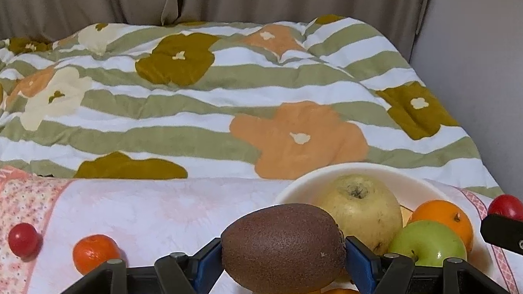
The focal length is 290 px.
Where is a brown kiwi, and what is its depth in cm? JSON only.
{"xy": [286, 248], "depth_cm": 12.5}
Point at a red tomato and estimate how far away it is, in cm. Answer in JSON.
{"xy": [506, 205], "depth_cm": 14.1}
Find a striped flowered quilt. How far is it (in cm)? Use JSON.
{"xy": [200, 100], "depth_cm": 65.2}
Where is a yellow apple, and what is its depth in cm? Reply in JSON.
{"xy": [363, 208], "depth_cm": 17.9}
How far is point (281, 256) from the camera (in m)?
0.12
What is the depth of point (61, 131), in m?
0.54
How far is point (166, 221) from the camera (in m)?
0.23
